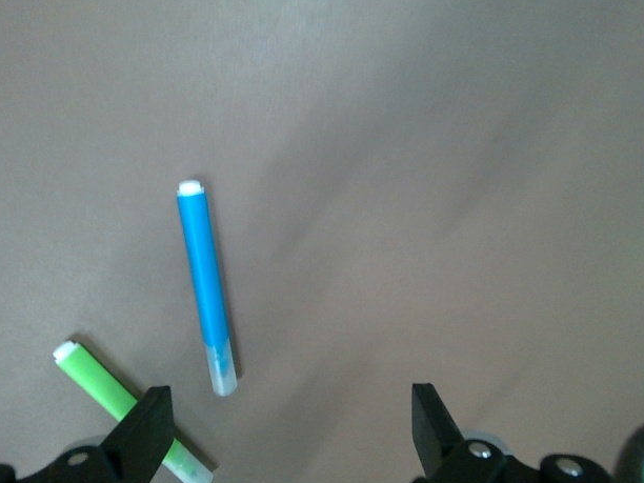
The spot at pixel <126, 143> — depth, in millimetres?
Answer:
223 mm
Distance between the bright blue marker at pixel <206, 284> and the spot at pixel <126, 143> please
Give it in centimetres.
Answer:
9.0 cm
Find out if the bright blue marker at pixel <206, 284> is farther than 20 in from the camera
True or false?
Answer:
false
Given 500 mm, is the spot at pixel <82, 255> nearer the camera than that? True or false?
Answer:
true
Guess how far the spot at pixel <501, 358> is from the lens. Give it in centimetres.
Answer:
29.7 cm
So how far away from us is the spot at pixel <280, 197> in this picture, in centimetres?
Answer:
24.4 cm
